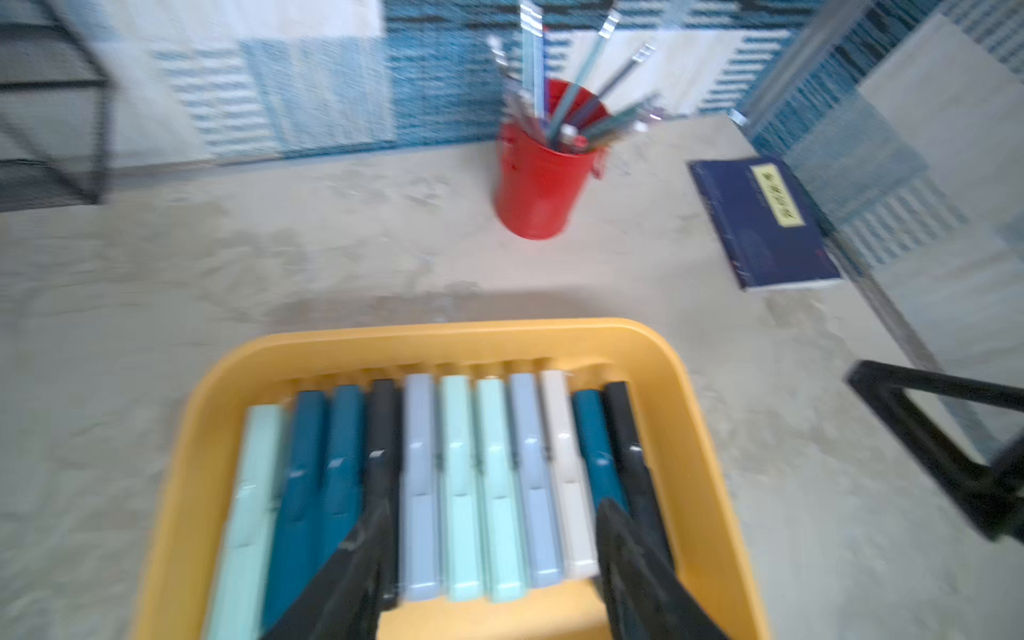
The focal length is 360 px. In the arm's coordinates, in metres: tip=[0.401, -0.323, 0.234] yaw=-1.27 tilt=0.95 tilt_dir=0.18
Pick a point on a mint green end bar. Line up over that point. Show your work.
Mint green end bar: at (460, 478)
Where the gripper would land: (459, 512)
Gap right in the picture ≈ -0.001 m
Gap up in the picture ≈ 0.020 m
Picture right, in the arm's axes = (cos(yaw), sin(yaw)) = (cos(-1.27), sin(-1.27)) = (0.296, -0.955)
Picture up, in the arm's axes = (-sin(yaw), cos(yaw)) = (0.955, 0.296)
Move = gap right × picture right + gap up × picture up = -0.001 × (0.296, -0.955) + 0.020 × (0.955, 0.296) = (0.019, 0.007) m
Target = tip + move = (0.401, -0.323) + (0.019, 0.007) = (0.420, -0.316) m
Distance to move = √(0.019² + 0.007²) = 0.02025 m
Already lined up (within 0.02 m)? 0.02025 ≥ 0.02, so no
